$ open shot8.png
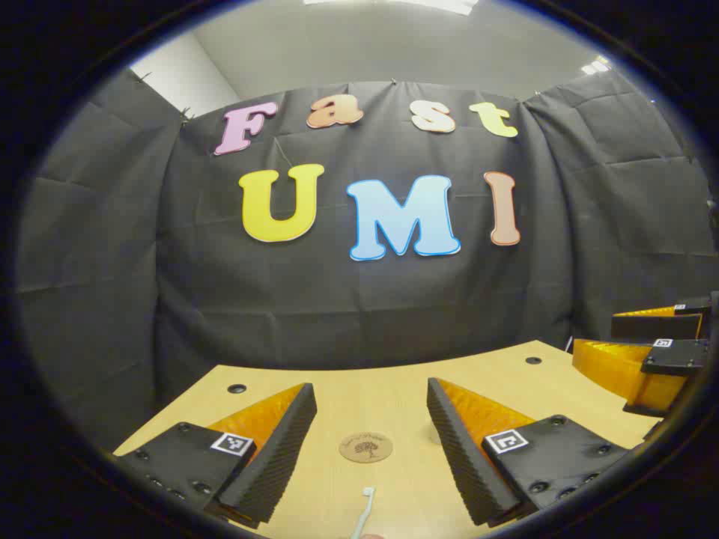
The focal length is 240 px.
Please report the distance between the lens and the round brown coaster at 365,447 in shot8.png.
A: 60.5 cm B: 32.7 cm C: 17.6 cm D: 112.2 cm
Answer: B
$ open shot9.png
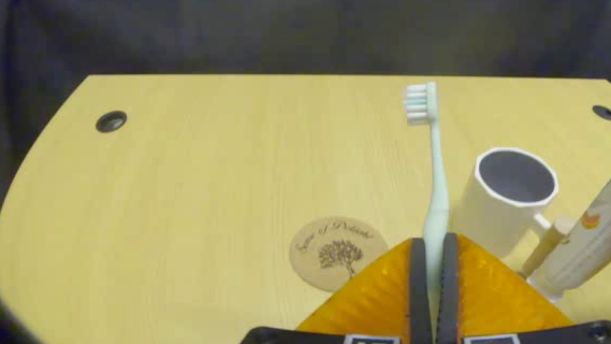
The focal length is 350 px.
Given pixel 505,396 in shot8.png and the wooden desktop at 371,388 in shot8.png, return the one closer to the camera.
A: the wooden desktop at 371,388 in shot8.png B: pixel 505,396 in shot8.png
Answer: B
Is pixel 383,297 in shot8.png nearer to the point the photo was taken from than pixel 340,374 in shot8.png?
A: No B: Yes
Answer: A
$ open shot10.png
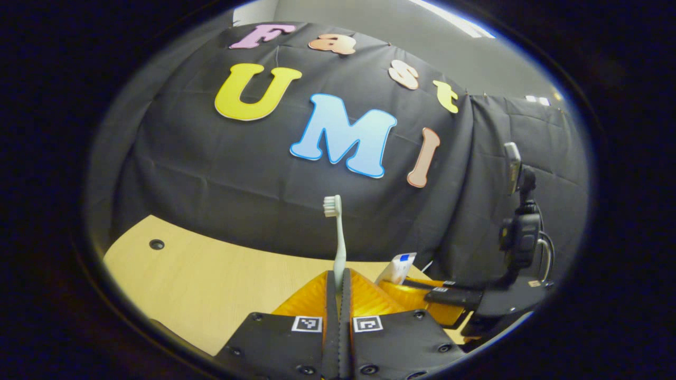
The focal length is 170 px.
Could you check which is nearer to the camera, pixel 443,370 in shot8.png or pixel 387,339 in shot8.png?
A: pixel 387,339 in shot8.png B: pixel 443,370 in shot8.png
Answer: B
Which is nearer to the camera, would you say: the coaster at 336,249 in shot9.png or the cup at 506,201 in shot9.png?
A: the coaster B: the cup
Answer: B
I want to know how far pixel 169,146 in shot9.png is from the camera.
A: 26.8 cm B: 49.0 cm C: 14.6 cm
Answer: B
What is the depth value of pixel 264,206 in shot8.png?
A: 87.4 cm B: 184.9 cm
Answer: A
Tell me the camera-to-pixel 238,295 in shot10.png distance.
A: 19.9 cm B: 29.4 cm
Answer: B
